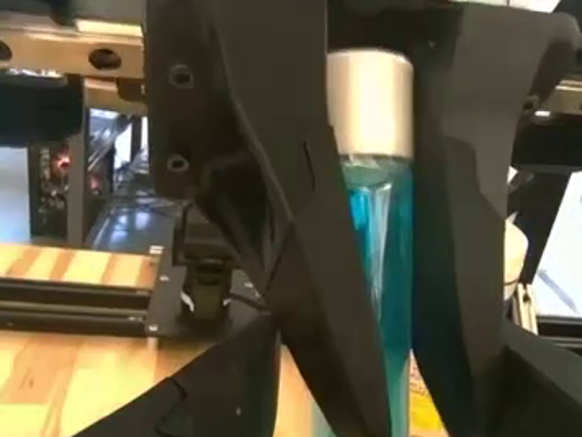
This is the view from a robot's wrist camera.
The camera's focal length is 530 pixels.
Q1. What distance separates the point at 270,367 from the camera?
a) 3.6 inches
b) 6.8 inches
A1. a

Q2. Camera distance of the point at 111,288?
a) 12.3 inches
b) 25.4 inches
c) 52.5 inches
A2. b

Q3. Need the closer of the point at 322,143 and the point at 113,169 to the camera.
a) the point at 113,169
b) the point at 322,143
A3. b

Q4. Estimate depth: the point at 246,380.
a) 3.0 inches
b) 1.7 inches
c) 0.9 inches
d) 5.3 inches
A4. a

